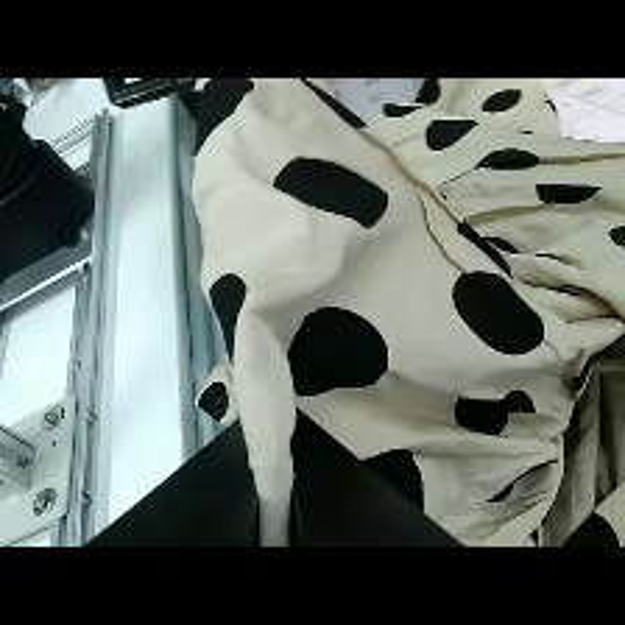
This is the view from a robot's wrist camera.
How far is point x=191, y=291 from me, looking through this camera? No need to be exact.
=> 57 cm.
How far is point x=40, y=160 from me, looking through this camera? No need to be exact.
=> 63 cm.
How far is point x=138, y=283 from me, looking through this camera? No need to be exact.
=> 59 cm.
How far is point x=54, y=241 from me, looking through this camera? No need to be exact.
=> 65 cm.
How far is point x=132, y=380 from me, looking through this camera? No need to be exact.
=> 51 cm.
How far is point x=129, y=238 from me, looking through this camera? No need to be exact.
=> 64 cm.
